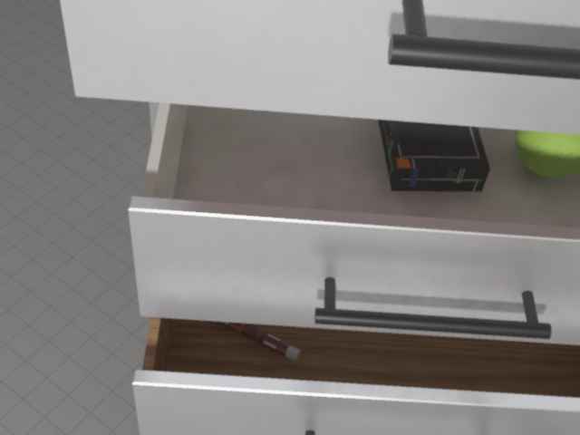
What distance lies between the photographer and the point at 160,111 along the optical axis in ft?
2.014

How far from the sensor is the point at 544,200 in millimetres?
720

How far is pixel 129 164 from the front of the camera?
3.028 feet

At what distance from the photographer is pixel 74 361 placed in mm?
759

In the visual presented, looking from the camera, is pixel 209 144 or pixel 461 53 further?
pixel 209 144

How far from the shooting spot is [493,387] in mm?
755

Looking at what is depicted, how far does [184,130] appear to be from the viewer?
2.438 feet

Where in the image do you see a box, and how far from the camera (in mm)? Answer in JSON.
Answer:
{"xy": [433, 157], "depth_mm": 701}

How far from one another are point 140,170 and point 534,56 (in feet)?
2.218

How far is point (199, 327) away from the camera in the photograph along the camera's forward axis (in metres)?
0.773

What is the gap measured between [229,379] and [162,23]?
0.341m

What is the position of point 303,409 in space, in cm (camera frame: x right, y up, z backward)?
(1.0, -14.4, -61.9)

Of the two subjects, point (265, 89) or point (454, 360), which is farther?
point (454, 360)

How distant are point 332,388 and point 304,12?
35.4cm

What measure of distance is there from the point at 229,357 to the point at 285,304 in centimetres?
17.9

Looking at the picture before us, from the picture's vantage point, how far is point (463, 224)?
53.4 cm

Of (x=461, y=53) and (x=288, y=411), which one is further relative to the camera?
(x=288, y=411)

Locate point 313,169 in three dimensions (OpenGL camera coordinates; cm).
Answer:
(2.0, 4.2, -72.3)
